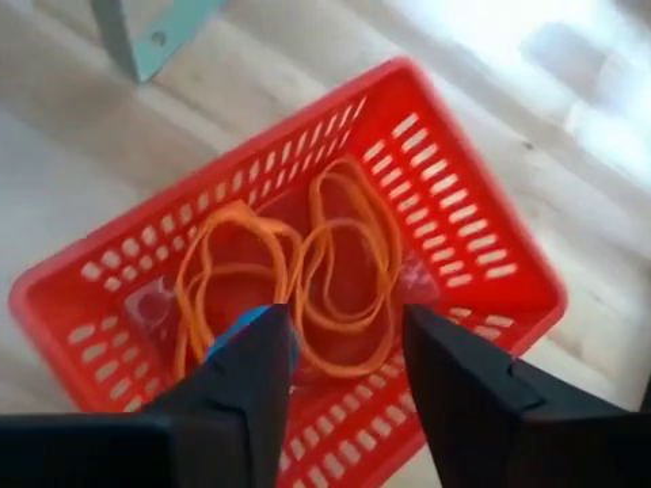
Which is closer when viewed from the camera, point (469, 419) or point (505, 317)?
point (469, 419)

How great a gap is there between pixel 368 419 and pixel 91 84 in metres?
0.18

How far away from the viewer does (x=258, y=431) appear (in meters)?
0.07

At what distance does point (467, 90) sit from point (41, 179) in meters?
0.21

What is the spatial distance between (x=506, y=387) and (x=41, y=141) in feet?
0.63

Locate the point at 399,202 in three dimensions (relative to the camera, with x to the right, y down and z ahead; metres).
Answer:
(0.033, -0.019, 0.201)

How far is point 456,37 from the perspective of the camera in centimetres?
23.8

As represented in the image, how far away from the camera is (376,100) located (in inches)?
6.66

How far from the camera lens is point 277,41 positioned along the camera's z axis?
210 millimetres

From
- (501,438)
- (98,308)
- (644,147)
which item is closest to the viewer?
(501,438)

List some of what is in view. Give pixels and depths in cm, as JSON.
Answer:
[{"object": "red basket", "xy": [467, 224], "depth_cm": 18.1}]

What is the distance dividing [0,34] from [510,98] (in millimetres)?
246

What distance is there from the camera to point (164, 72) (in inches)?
7.63

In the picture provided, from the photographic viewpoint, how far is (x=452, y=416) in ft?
0.26

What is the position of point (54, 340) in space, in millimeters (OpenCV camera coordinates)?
(-76, 27, 120)

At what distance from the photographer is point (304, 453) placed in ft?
0.54

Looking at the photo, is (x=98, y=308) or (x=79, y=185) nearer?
(x=98, y=308)

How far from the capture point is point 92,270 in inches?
5.30
